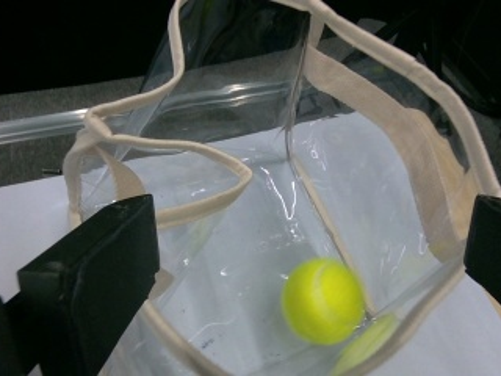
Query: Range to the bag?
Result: approximately 16.5 inches
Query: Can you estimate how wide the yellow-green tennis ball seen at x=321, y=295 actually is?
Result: approximately 3.0 inches
